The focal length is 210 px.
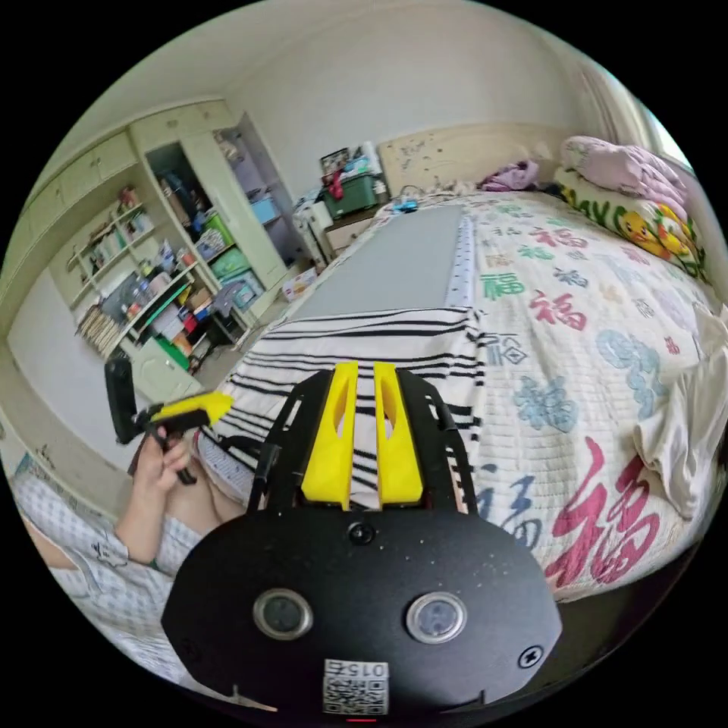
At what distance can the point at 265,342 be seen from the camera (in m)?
0.720

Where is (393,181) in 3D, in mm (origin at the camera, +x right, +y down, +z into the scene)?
(385, -2149, 1885)

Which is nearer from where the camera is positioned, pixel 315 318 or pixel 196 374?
pixel 315 318

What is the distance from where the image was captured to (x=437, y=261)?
28.54 inches

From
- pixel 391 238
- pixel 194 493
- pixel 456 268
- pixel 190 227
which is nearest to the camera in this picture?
pixel 194 493

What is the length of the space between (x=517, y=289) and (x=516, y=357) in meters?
0.261

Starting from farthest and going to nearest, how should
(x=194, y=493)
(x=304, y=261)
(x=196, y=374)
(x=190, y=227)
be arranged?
(x=304, y=261) → (x=196, y=374) → (x=190, y=227) → (x=194, y=493)

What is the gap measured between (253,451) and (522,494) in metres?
0.506

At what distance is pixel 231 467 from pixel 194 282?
2.940 metres

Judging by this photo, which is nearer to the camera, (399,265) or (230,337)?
(399,265)

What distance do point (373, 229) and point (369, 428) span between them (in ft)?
5.496

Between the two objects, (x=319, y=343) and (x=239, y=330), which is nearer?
(x=319, y=343)

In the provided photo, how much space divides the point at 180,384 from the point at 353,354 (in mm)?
2683

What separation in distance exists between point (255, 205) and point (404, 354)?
3644 mm

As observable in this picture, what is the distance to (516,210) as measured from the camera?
3.072ft

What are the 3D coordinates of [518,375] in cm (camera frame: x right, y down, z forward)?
(30.0, 1.2, 34.3)

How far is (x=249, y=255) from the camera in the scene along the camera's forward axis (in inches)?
102.02

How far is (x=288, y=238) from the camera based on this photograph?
3.266 metres

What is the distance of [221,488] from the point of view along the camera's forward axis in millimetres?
514

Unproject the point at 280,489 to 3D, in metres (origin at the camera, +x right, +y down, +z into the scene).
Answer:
(-0.025, 0.038, 0.059)

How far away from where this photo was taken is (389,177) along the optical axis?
1858mm

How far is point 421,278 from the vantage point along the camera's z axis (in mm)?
675

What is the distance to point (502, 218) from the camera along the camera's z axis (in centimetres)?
88.9
